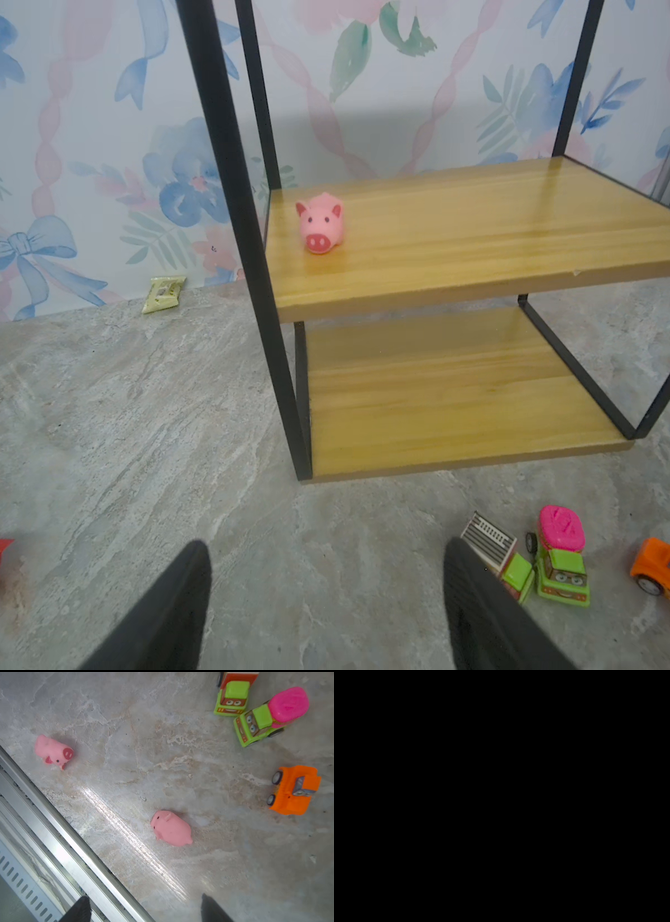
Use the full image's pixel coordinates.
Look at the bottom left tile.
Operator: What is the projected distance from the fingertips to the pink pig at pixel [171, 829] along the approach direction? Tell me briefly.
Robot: Approximately 8.7 cm.
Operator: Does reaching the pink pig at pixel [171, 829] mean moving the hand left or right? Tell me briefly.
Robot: Right.
